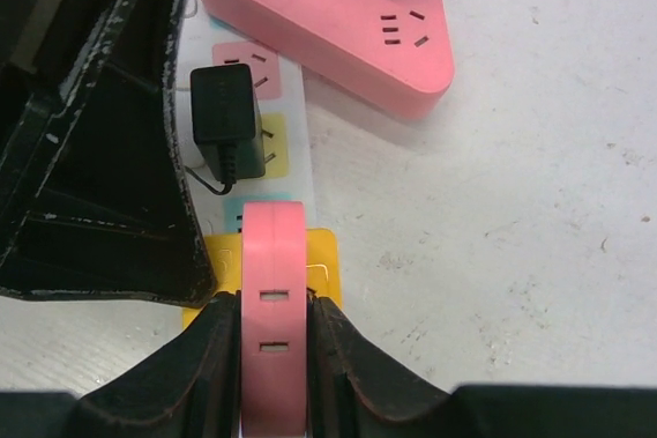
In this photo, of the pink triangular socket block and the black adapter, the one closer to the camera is the black adapter.
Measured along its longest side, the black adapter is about 1.9 inches.
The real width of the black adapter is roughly 1.1 inches.
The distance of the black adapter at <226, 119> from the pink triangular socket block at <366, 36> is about 3.3 inches.
